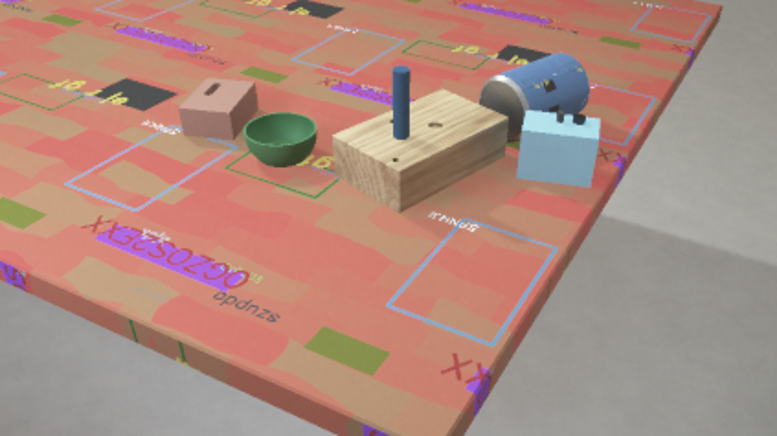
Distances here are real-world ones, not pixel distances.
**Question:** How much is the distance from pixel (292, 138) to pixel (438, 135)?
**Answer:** 17.1 centimetres

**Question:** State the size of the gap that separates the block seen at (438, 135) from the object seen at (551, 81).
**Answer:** 1.9 centimetres

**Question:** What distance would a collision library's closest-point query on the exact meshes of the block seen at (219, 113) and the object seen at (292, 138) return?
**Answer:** 2.8 centimetres

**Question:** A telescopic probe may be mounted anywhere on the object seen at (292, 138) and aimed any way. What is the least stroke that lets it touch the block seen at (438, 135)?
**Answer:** 3.3 centimetres

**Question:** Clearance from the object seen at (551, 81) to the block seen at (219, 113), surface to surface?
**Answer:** 25.7 centimetres

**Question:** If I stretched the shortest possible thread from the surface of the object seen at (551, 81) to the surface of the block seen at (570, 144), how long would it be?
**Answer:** 0.9 centimetres

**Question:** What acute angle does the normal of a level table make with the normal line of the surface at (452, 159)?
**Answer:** 90 deg

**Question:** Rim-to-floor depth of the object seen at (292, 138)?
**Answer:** 2.7 centimetres

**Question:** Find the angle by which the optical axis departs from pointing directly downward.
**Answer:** 56 deg

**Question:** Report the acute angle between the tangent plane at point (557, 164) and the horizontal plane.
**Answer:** 90 deg

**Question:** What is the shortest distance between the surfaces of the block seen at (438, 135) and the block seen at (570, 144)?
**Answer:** 1.7 centimetres

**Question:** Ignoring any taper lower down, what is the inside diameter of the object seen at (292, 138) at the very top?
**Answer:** 6.9 centimetres

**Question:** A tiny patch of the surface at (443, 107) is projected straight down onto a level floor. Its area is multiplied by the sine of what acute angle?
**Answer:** 90 deg

